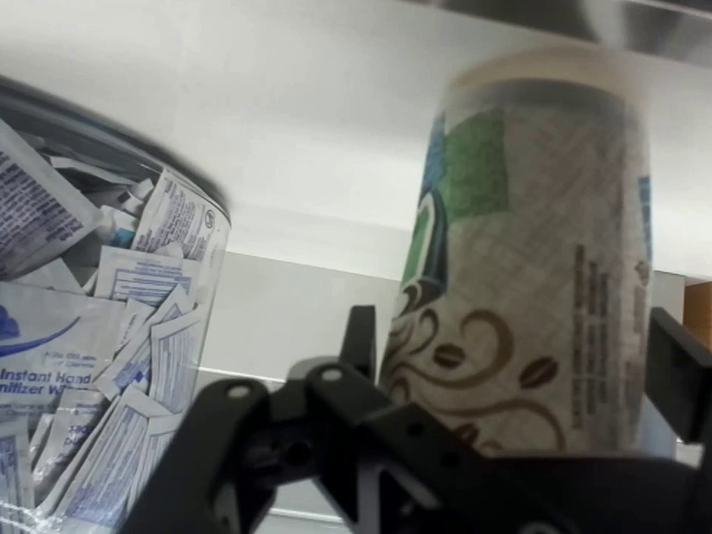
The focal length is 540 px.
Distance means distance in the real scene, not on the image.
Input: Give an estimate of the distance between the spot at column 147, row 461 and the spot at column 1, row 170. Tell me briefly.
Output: Roughly 13.4 cm in a straight line.
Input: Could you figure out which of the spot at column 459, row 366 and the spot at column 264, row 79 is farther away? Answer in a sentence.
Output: The spot at column 264, row 79 is further.
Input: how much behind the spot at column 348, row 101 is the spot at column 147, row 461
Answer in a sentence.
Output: The spot at column 147, row 461 sits 7.8 cm further back.
